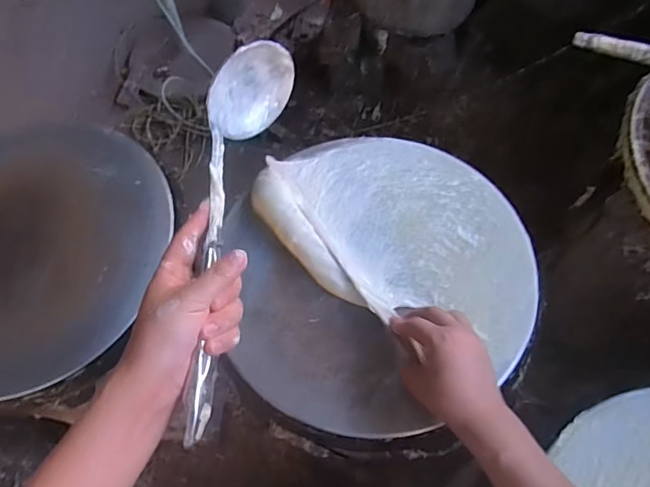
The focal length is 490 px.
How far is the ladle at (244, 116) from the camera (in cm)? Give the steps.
Endpoints: (285, 48), (184, 448)
Physical size ≈ 32.9 cm
Size in the image = √((285 - 184)² + (448 - 48)²) = 413 px
Distance = focal length · physical size / size in the image = 490 · 32.9 / 413 = 39.0 cm
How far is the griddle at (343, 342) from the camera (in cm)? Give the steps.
Endpoints: (224, 245), (532, 245)
Physical size ≈ 34.9 cm
Size in the image = 532 - 224 = 308 px
Distance = focal length · physical size / size in the image = 490 · 34.9 / 308 = 55.5 cm
